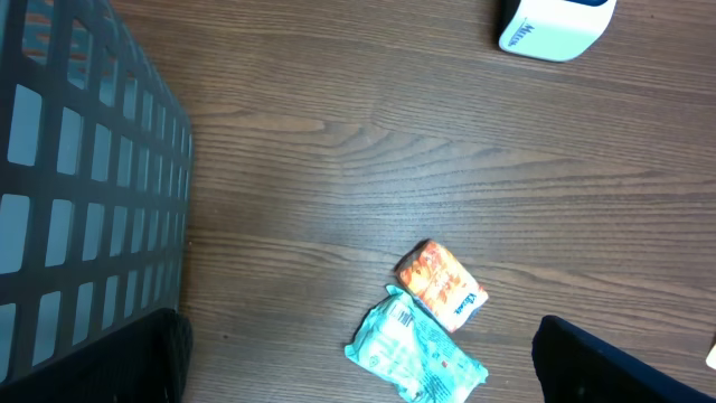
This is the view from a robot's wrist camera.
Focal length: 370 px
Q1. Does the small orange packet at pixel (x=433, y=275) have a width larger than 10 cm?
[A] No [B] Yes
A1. A

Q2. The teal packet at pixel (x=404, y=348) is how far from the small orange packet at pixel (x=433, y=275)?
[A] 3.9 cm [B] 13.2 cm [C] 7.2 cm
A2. C

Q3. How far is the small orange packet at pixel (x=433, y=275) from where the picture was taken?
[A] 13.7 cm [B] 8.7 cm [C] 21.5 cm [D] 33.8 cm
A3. D

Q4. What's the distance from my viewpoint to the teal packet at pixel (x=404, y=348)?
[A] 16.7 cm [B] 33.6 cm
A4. B

